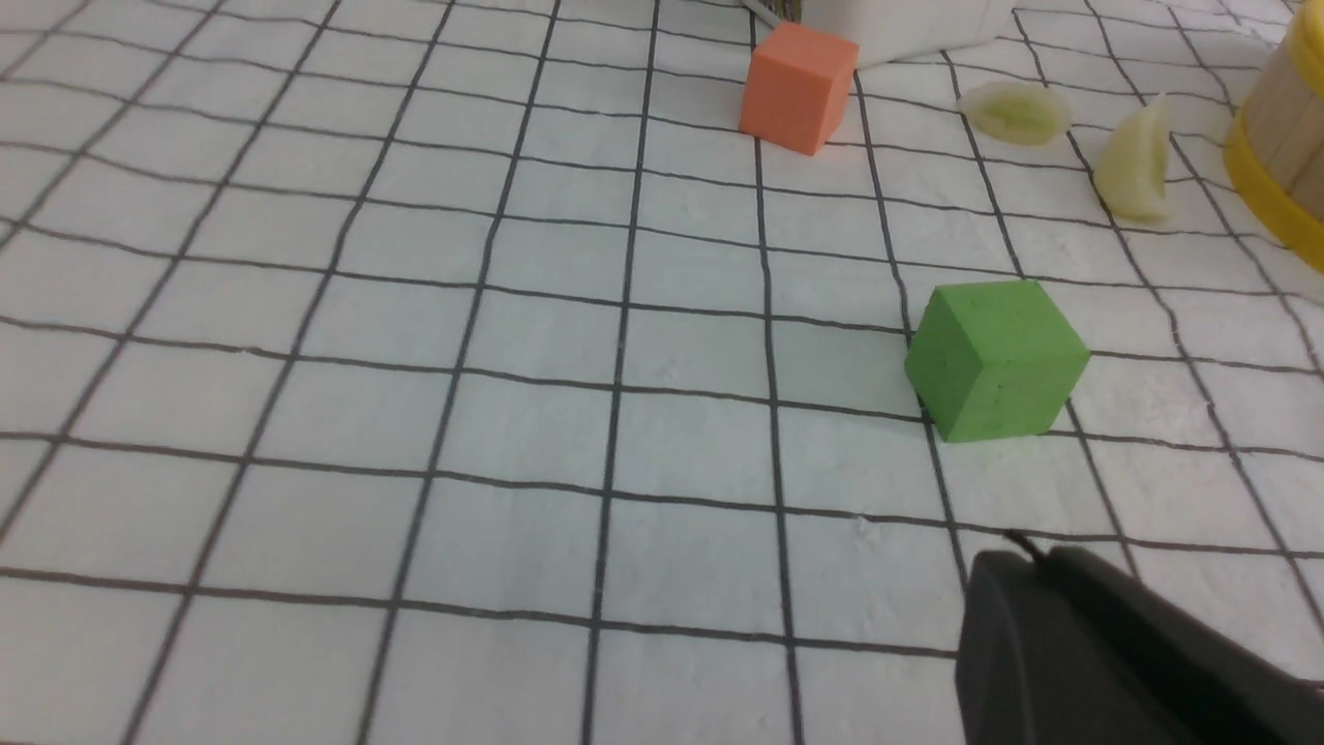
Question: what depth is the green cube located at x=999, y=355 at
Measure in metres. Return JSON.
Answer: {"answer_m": 0.273}

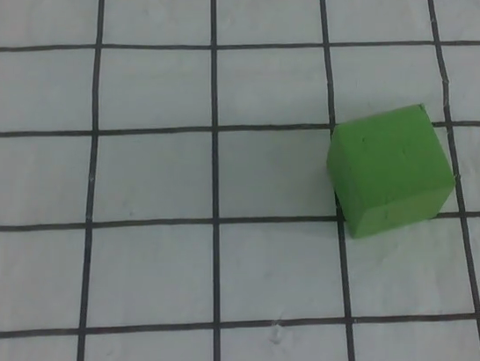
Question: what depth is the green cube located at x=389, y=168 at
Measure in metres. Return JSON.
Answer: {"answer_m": 0.283}

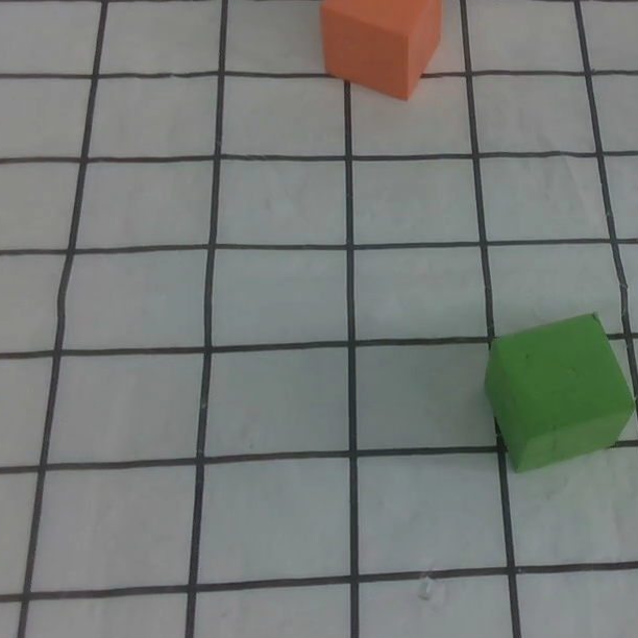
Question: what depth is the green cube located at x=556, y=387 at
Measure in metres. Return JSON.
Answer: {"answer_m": 0.285}

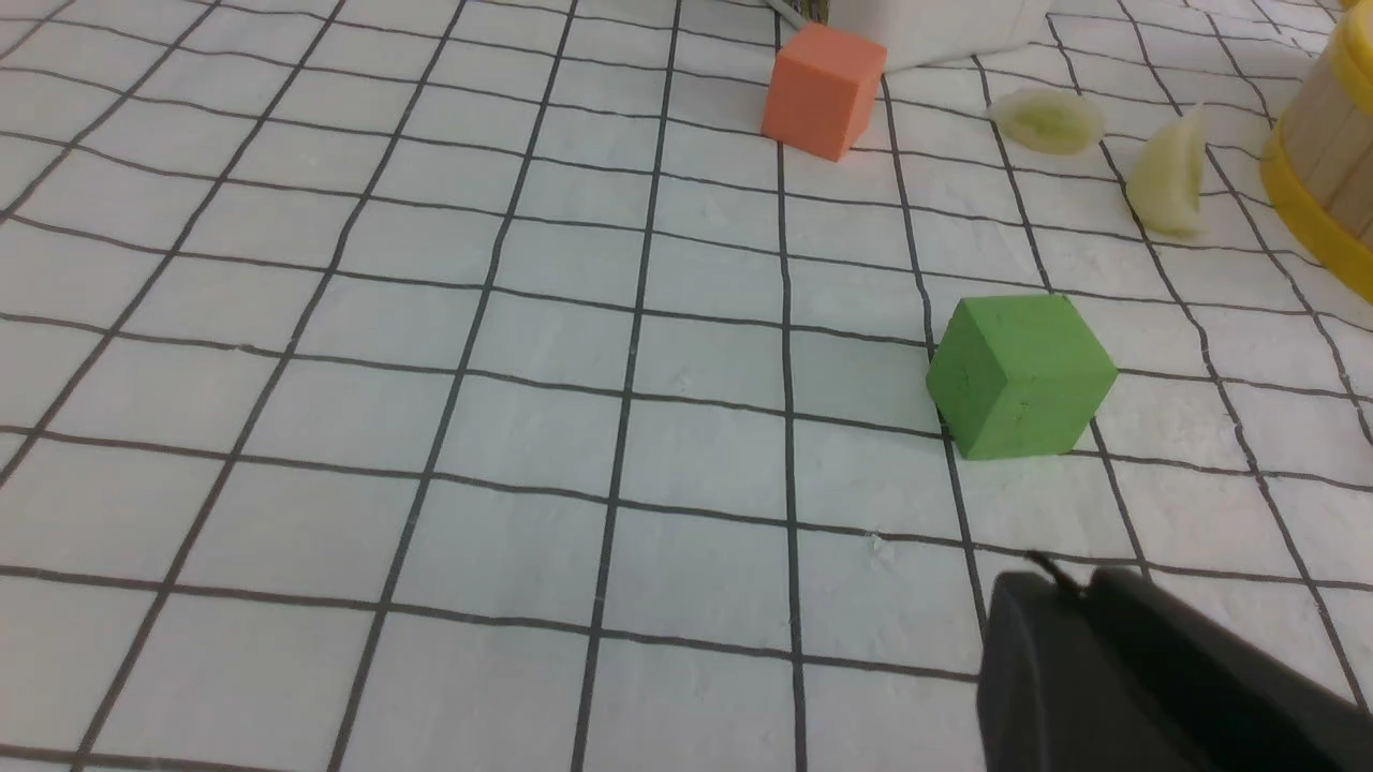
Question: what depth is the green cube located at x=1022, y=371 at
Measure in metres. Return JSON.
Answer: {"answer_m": 0.272}

